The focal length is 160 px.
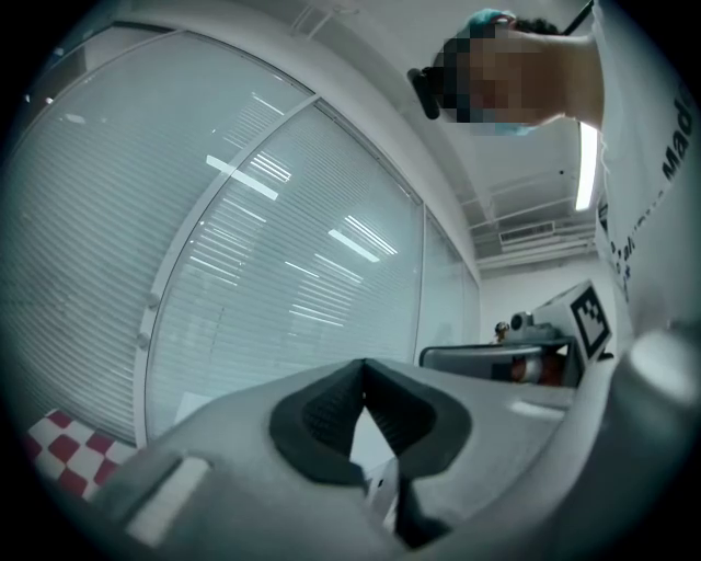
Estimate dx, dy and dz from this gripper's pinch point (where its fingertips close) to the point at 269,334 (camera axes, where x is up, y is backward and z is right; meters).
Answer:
(-0.117, -0.348, -0.268)

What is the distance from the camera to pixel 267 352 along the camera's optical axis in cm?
44.3

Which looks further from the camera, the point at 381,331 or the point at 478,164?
the point at 478,164

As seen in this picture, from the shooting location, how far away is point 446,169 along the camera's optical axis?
204.7 centimetres

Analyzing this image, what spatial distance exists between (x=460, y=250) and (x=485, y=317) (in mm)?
1639

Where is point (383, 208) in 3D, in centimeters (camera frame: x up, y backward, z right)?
(43.4, -96.3, 17.8)

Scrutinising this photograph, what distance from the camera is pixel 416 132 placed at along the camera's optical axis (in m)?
1.685

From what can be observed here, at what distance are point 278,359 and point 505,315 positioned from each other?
3.611 metres

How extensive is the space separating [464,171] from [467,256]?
127.0 centimetres

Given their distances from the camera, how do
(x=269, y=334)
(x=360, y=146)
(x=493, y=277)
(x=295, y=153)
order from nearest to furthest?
(x=269, y=334) → (x=295, y=153) → (x=360, y=146) → (x=493, y=277)

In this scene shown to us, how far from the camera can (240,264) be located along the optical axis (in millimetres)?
430

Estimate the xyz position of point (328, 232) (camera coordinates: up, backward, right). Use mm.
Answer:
(192, -663, -111)

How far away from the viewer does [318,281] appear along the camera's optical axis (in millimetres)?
603

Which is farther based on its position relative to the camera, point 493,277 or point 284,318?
point 493,277

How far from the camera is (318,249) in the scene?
622mm

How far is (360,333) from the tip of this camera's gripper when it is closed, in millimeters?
619

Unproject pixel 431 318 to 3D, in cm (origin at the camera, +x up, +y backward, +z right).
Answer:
(-29.8, -117.1, 57.6)

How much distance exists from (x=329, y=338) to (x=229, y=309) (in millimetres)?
352

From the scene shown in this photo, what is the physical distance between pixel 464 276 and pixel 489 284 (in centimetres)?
142.1

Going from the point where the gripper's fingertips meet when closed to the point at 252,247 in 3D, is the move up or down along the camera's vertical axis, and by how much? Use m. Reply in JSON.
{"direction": "up", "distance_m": 0.153}

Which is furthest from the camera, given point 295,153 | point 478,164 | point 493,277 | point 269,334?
point 493,277

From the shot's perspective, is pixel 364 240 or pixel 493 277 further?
pixel 493 277

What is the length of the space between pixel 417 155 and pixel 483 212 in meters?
1.699

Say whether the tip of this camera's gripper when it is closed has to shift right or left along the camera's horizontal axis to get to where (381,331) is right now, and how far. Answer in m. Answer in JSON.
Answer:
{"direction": "right", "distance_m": 0.124}

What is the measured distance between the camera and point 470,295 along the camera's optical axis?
2.160 metres

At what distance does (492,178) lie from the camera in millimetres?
1767

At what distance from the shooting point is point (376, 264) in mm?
834
